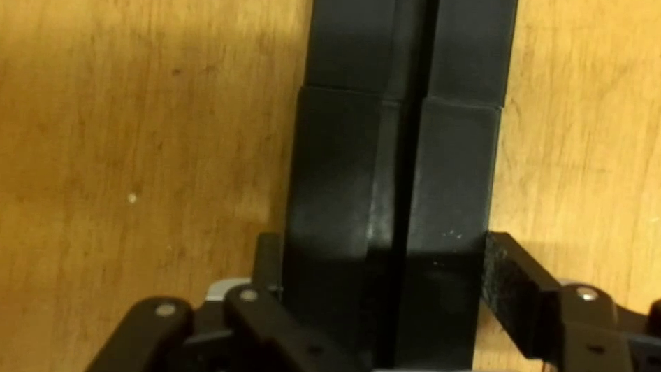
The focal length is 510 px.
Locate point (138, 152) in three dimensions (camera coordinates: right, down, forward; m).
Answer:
(-0.064, -0.011, 0.166)

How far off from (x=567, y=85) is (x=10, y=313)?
204 millimetres

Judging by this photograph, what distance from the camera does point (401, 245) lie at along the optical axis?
165 mm

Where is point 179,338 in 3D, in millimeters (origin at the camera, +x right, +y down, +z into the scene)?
(-31, 32, 104)

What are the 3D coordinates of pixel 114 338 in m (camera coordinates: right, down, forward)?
(-0.044, 0.031, 0.101)

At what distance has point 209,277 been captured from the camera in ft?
0.560

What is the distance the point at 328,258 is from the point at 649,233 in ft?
0.387

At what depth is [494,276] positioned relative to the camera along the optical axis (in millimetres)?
159

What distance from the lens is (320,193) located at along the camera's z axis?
160 mm

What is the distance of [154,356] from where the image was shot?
0.314ft

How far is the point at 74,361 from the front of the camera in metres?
0.165

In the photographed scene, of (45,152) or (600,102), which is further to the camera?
(600,102)

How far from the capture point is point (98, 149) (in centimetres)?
16.4

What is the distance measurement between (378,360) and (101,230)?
10.1 centimetres

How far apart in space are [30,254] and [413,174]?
5.01 inches

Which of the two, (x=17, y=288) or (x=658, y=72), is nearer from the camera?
(x=17, y=288)

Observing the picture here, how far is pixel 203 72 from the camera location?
6.60 inches

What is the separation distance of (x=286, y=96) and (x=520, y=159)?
0.084 meters

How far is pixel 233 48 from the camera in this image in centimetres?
16.9

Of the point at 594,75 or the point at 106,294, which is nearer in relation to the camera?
the point at 106,294

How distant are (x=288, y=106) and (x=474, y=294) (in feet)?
0.278
